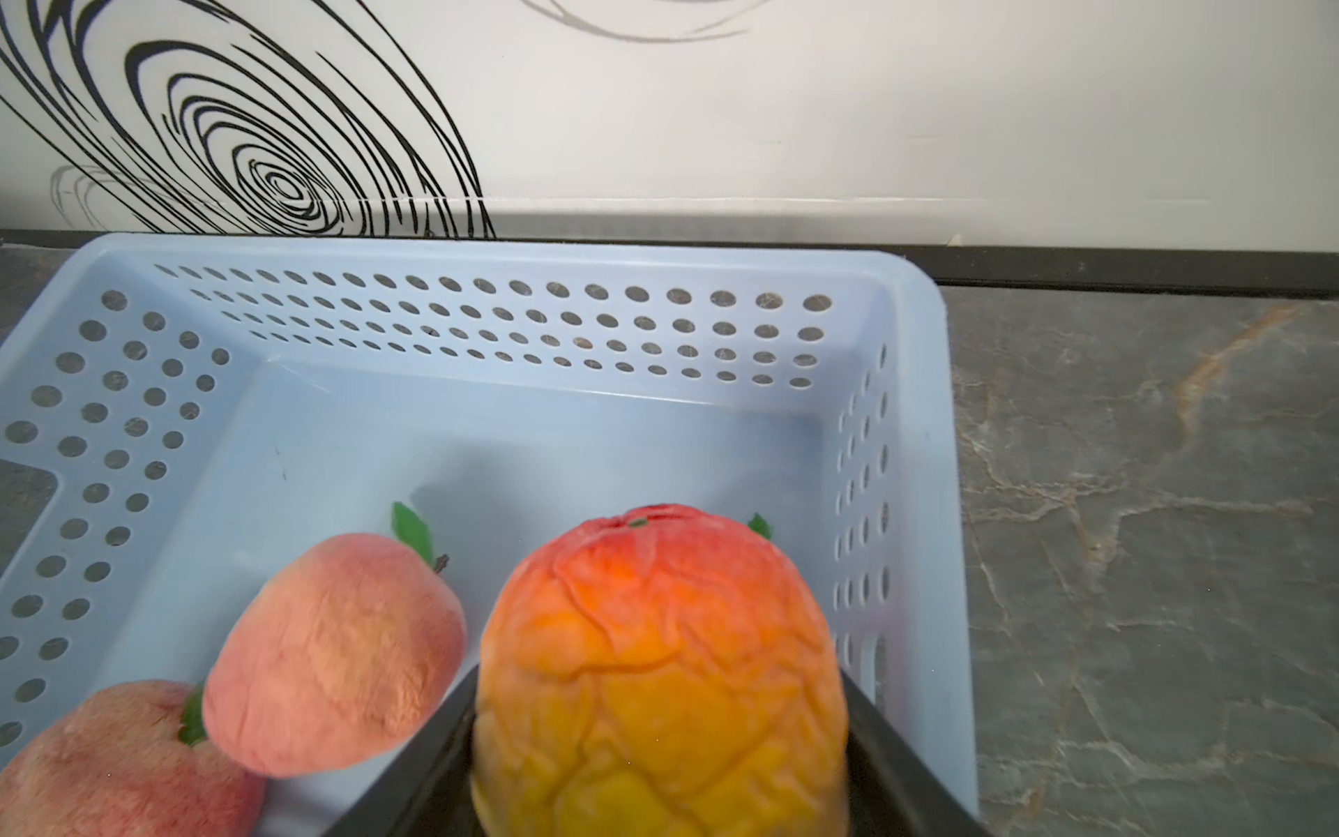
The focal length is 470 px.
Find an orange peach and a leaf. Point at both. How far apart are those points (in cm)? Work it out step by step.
Orange peach: pixel (662, 704), depth ≈ 6.1 cm
Leaf: pixel (188, 730), depth ≈ 16.0 cm
Gap across the image ≈ 17.4 cm
Depth gap = 16.0 − 6.1 = 9.9 cm
Straight-line distance = √(gap across the image² + depth gap²) = √(17.4² + 9.9²) = 20.0 cm
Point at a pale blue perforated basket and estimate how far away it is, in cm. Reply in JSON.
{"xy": [244, 388], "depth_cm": 25.7}
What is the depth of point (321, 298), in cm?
20.1
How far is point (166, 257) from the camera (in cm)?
19.7
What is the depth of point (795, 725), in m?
0.063
